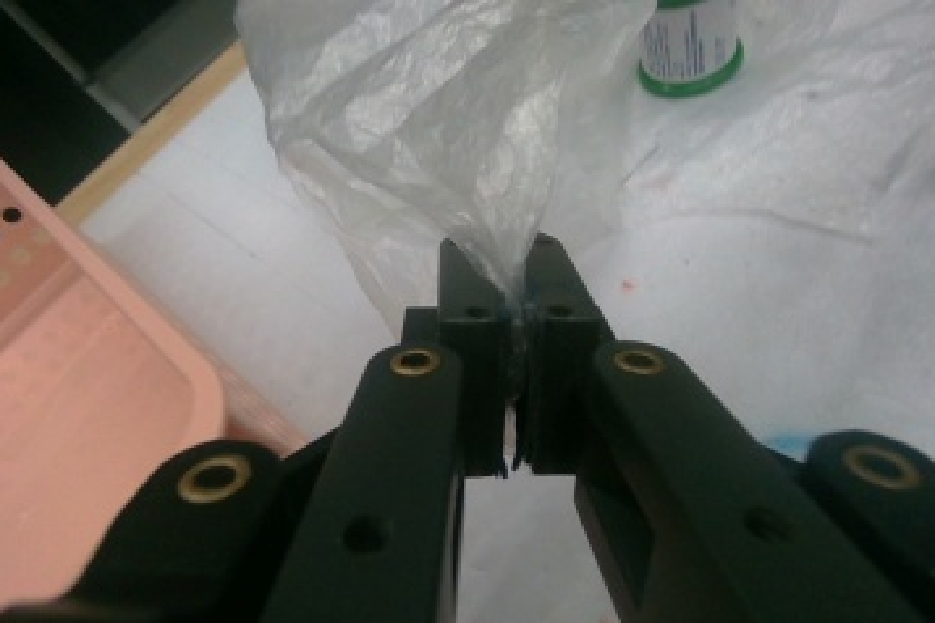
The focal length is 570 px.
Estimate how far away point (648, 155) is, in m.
0.209
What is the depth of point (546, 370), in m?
0.087
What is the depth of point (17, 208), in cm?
29.0
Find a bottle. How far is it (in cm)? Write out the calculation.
Position in the image: (690, 45)
Endpoints: (642, 48), (742, 48)
Apparent size = 742 - 642 = 100 px
Real size: about 3.7 cm
Depth = focal length * real size / apparent size = 570 * 3.7 / 100 = 21.1 cm
